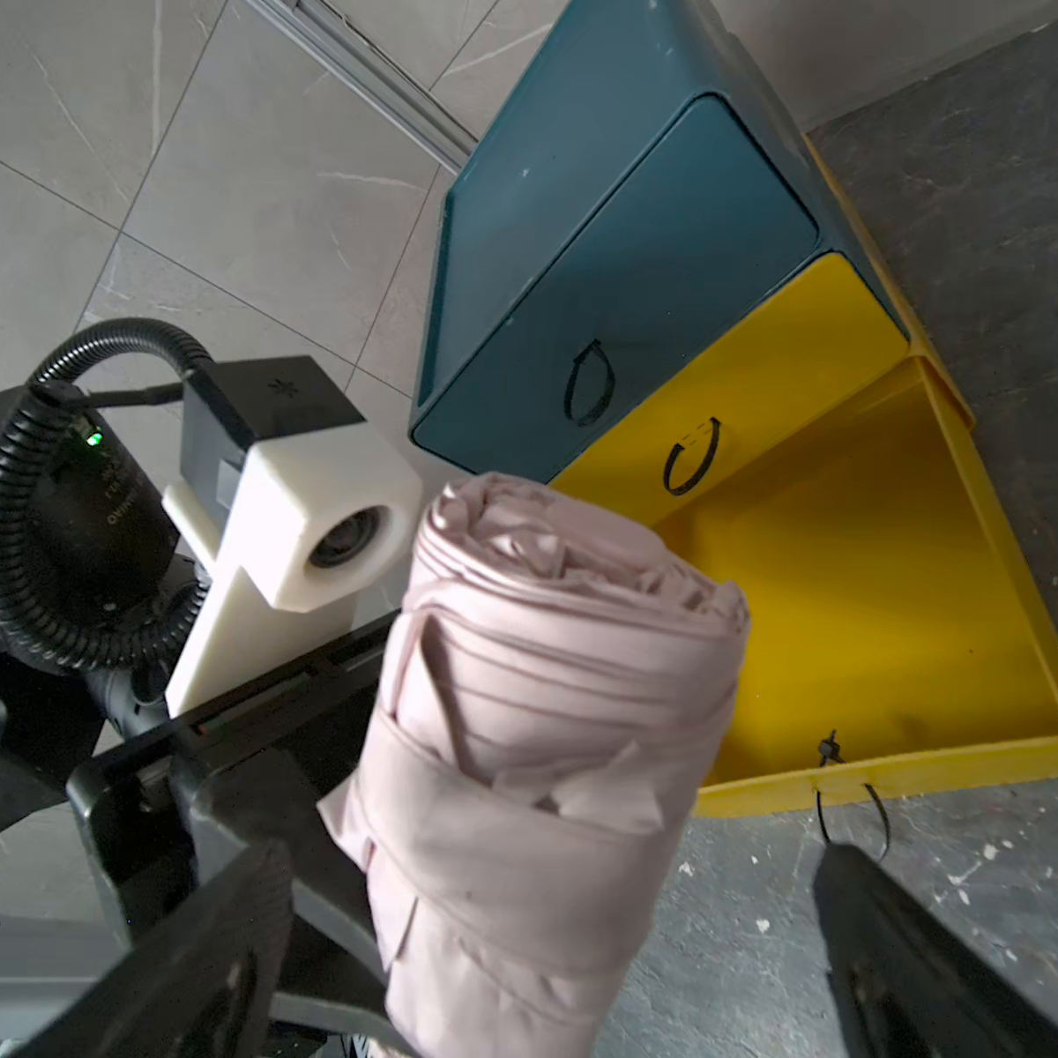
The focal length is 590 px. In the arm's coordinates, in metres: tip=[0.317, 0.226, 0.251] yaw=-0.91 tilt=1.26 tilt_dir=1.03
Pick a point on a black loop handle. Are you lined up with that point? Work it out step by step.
Black loop handle: at (594, 346)
Going straight down, the gripper lands at: (1036, 950)
Gap right in the picture ≈ -0.032 m
Gap up in the picture ≈ 0.193 m
Picture right, in the arm's axes = (cos(yaw), sin(yaw)) = (cos(-0.91), sin(-0.91)) = (0.614, -0.790)
Picture up, in the arm's axes = (-sin(yaw), cos(yaw)) = (0.790, 0.614)
Move = gap right × picture right + gap up × picture up = -0.032 × (0.614, -0.790) + 0.193 × (0.790, 0.614) = (0.133, 0.144) m
Target = tip + move = (0.317, 0.226) + (0.133, 0.144) = (0.450, 0.370) m
Length of the move = √(0.133² + 0.144²) = 0.196 m
Lined up (within 0.02 m)? 0.196 ≥ 0.02, so no
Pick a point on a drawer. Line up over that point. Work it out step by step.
Drawer: at (700, 233)
Going straight down, the gripper lands at: (1036, 950)
Gap right in the picture ≈ 0.026 m, after correcting for the viewing angle (in raw pixels, the point is left of the landing spot)
Gap up in the picture ≈ 0.194 m
Picture right, in the arm's axes = (cos(yaw), sin(yaw)) = (cos(-0.91), sin(-0.91)) = (0.614, -0.790)
Picture up, in the arm's axes = (-sin(yaw), cos(yaw)) = (0.790, 0.614)
Move = gap right × picture right + gap up × picture up = 0.026 × (0.614, -0.790) + 0.194 × (0.790, 0.614) = (0.169, 0.099) m
Target = tip + move = (0.317, 0.226) + (0.169, 0.099) = (0.486, 0.325) m
Length of the move = √(0.169² + 0.099²) = 0.196 m
Lined up to begin with (within 0.02 m)? 0.196 ≥ 0.02, so no
